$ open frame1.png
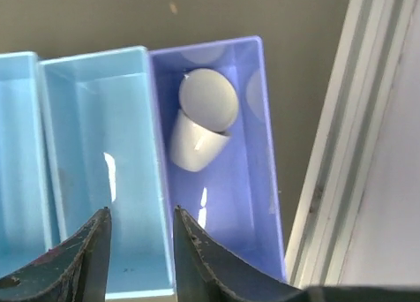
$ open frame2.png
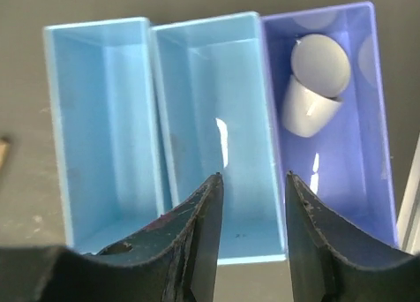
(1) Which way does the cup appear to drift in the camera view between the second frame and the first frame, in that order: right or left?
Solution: Left.
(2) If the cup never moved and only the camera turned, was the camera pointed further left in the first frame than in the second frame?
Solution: No.
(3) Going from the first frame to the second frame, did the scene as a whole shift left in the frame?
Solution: No.
